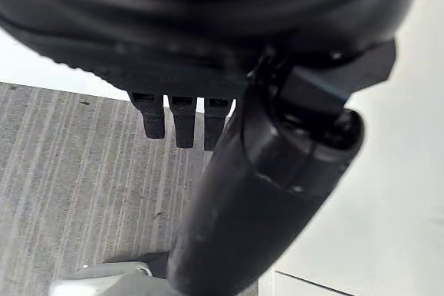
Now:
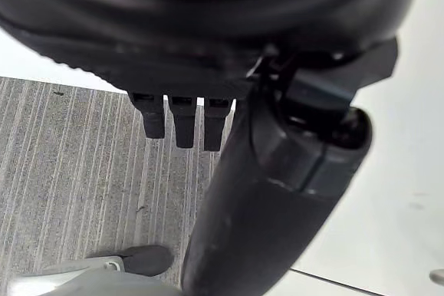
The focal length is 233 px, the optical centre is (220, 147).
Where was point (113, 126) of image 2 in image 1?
[134, 134]
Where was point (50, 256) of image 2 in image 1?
[70, 259]
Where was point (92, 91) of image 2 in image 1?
[116, 101]
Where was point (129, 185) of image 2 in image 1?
[147, 192]
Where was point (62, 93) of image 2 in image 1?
[88, 103]
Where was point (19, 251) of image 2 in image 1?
[41, 252]
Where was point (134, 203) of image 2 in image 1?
[151, 209]
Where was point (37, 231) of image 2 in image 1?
[59, 234]
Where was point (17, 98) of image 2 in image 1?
[46, 107]
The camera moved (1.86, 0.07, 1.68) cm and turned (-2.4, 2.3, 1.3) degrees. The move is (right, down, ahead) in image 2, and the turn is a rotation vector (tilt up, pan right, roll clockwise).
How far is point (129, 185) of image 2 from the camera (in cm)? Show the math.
Same point in image 1: (147, 192)
Lens distortion: small
With the camera's turn undone = (147, 192) rotated by (2.4, -2.3, -1.3) degrees = (138, 184)
Parallax in x = 138 - 129 = 9 px, too small to triangulate
Depth ~ 62.1 cm
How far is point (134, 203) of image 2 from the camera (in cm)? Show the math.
Same point in image 1: (151, 209)
Lens distortion: small
With the camera's turn undone = (151, 209) rotated by (2.4, -2.3, -1.3) degrees = (143, 201)
Parallax in x = 143 - 134 = 9 px, too small to triangulate
Depth ~ 61.1 cm
